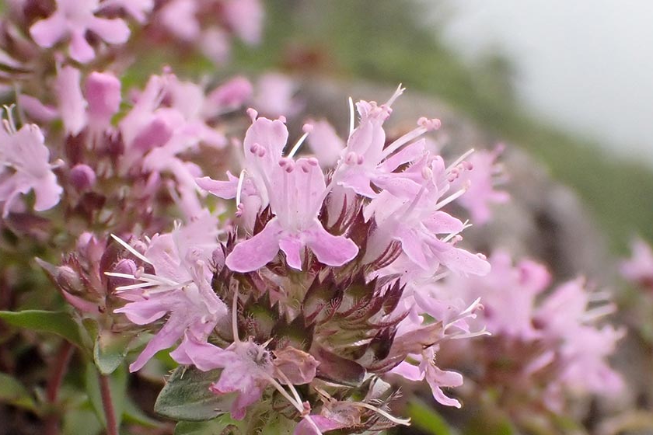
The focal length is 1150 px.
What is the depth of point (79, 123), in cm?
9.0
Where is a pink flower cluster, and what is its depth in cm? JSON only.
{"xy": [316, 275], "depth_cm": 7.3}
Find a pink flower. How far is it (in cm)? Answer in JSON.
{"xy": [285, 206], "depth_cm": 7.0}
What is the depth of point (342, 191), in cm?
7.4
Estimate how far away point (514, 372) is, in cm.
10.7
